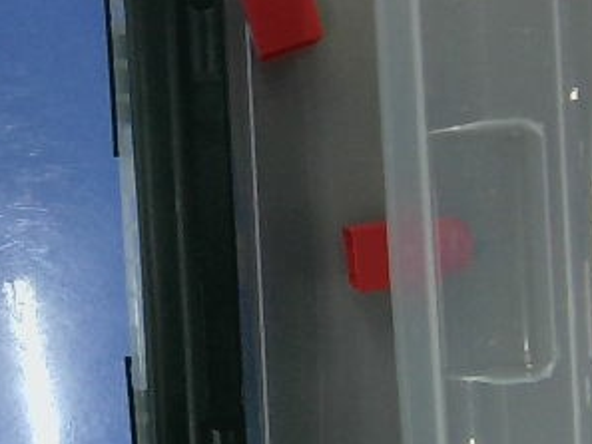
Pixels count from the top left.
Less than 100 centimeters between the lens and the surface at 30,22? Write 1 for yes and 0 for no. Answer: 1
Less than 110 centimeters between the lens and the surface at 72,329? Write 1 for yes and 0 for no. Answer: 1
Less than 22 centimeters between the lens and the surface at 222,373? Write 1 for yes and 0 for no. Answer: 0
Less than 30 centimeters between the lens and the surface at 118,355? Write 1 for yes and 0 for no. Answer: 0
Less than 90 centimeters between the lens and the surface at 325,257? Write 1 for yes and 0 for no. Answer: 1
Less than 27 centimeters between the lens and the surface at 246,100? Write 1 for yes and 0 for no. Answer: 0
